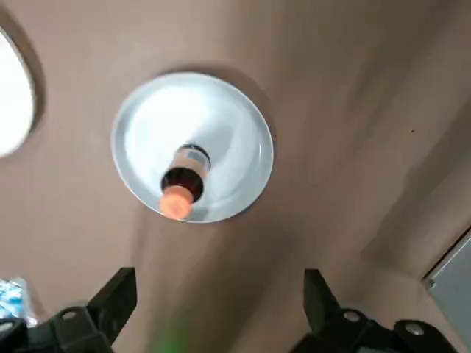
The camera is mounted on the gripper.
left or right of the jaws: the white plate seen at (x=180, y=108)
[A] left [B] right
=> A
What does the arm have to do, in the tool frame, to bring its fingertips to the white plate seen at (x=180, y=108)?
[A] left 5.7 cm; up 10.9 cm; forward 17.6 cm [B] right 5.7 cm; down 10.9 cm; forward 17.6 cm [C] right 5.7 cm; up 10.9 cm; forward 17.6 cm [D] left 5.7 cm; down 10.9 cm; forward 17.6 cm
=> A
